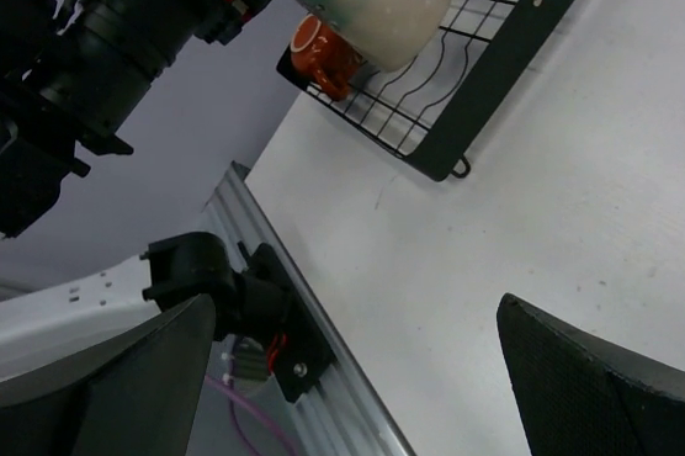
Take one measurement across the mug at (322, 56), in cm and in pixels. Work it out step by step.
True size ~ 8.1 cm
Endpoints: (293, 34), (350, 78)
Apparent size = sqrt((350 - 293)**2 + (78 - 34)**2) = 72 px
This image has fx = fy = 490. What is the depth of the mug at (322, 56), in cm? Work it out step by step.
Distance from the camera = focal length * true size / apparent size = 490 * 8.1 / 72 = 55.1 cm
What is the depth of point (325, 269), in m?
0.51
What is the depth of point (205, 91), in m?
0.65
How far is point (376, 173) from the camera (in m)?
0.50
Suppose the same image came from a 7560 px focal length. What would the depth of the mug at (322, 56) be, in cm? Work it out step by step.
Distance from the camera = focal length * true size / apparent size = 7560 * 8.1 / 72 = 850.5 cm
